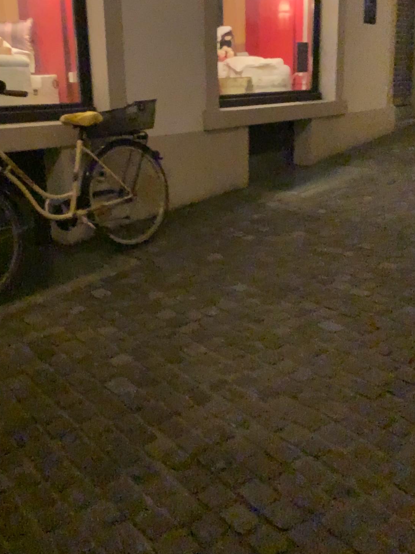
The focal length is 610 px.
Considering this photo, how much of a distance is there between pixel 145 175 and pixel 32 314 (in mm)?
1671

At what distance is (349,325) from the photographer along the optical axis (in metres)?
2.87

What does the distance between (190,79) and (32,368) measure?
2896 millimetres

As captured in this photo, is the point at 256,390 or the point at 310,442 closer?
the point at 310,442

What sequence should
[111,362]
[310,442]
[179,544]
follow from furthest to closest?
[111,362]
[310,442]
[179,544]

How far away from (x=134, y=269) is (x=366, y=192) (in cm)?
230

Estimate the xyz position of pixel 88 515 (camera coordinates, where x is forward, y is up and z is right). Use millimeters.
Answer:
(1836, -708, -353)

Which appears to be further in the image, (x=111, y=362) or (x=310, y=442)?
(x=111, y=362)

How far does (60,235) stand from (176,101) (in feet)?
4.75

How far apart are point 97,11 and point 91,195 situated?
1.23 meters

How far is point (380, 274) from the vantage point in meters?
3.40

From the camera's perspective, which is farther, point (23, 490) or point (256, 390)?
point (256, 390)

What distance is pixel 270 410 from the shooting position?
7.50 feet

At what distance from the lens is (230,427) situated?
86.6 inches

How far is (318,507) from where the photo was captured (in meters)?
1.84

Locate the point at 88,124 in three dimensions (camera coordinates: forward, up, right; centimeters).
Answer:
(384, 98, -76)

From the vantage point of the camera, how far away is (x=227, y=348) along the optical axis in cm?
271

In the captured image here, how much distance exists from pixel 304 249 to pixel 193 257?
693mm

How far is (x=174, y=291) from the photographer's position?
3278 mm

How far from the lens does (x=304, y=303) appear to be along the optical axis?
122 inches

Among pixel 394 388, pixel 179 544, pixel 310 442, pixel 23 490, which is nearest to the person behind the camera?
pixel 179 544

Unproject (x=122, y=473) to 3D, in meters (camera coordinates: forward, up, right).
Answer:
(2.00, -0.64, -0.28)

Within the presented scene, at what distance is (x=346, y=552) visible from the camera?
1.69m
